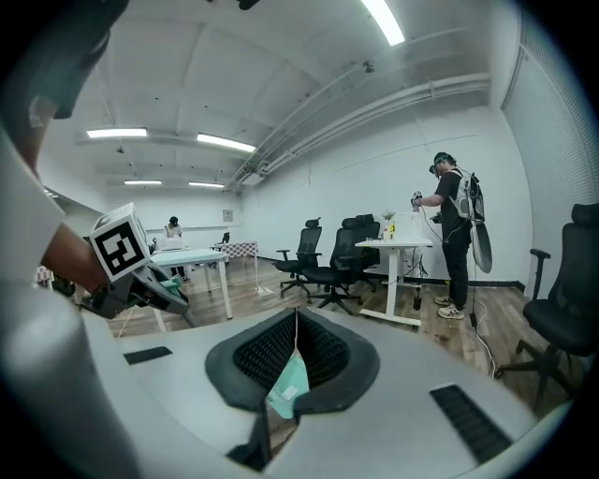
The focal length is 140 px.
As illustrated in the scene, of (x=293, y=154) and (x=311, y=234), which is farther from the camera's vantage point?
(x=293, y=154)

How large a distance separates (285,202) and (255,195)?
6.633 ft

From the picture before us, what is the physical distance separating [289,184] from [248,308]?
333.5 cm

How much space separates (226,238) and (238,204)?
236.7 centimetres

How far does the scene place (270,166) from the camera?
362.7 cm

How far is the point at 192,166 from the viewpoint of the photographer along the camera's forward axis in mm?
3920

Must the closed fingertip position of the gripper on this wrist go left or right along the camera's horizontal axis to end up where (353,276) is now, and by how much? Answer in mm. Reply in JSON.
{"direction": "right", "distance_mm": 576}

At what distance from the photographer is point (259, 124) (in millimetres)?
2918

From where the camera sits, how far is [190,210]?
4.864 metres

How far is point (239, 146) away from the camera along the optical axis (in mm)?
2601

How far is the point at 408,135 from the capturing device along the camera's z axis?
5.408ft

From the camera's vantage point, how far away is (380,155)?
81.15 inches

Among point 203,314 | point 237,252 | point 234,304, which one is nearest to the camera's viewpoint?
point 203,314

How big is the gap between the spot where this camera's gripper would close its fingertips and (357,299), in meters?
1.874

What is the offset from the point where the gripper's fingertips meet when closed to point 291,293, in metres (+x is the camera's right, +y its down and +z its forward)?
(-0.075, 0.783, 1.957)

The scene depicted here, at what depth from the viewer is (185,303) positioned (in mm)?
203

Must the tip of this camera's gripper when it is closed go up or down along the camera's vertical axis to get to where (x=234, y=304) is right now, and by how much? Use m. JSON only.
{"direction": "down", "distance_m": 0.858}

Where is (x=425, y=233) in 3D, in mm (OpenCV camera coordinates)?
(1907, -74, 1671)

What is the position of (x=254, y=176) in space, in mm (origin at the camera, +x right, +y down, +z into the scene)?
(-1395, -2027, 4284)

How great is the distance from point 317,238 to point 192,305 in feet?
7.003

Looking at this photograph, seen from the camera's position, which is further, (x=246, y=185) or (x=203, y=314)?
(x=246, y=185)

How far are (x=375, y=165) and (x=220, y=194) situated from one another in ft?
19.733

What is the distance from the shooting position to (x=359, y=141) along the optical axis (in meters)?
2.304

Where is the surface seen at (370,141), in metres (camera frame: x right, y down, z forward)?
(1.367, -1.808, 2.160)

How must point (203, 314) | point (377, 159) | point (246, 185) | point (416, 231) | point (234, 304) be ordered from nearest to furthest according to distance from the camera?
point (416, 231) → point (203, 314) → point (234, 304) → point (377, 159) → point (246, 185)

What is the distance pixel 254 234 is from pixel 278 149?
3344mm

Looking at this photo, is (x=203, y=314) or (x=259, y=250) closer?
(x=203, y=314)
